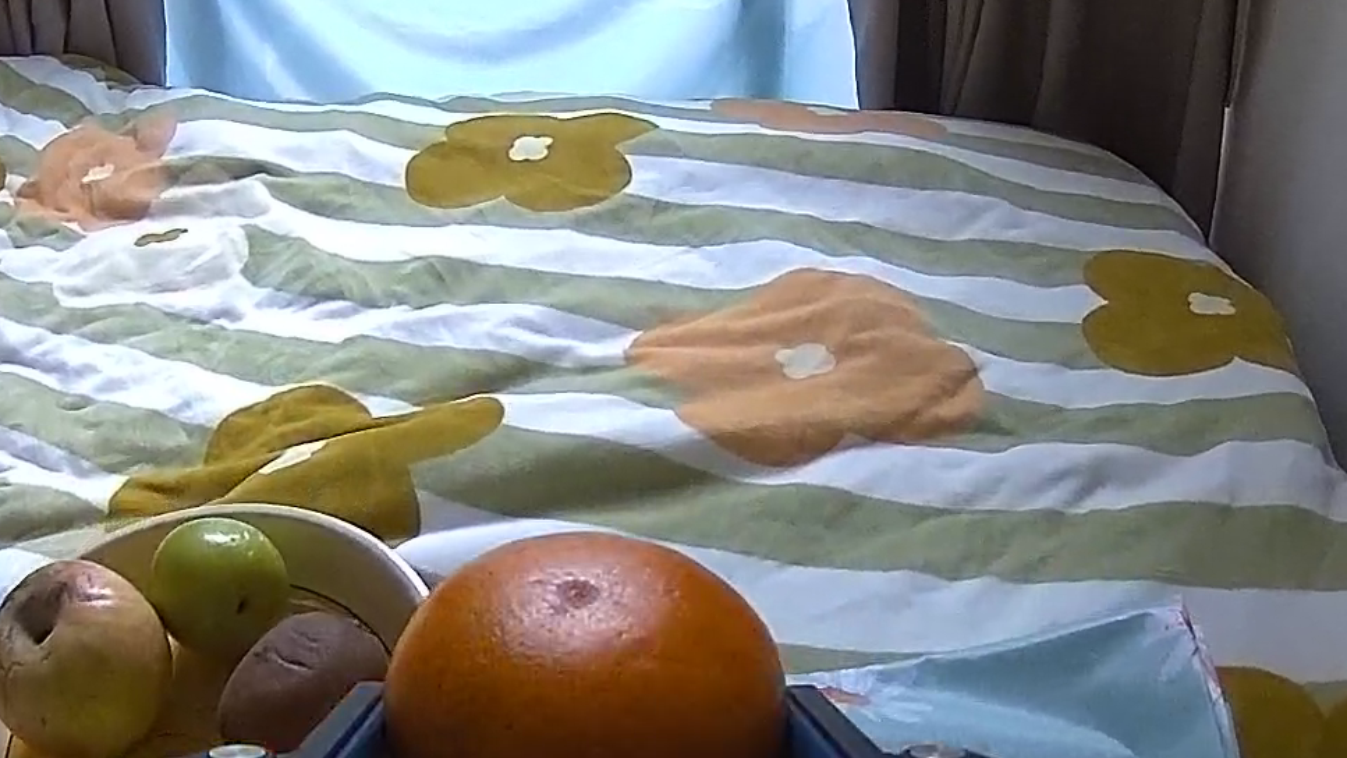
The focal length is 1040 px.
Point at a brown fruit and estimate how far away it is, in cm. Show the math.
Position in the image: (585, 698)
Edge pixels: (386, 714), (783, 714)
Size in pixels = 783 - 386 = 397 px
True size ≈ 4.9 cm
Depth = focal length · true size / size in pixels = 1040 · 4.9 / 397 = 12.8 cm
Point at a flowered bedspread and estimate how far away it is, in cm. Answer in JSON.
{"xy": [942, 383], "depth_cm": 79.2}
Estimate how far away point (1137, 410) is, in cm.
74.4
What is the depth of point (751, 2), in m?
1.451
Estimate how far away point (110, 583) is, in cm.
34.2
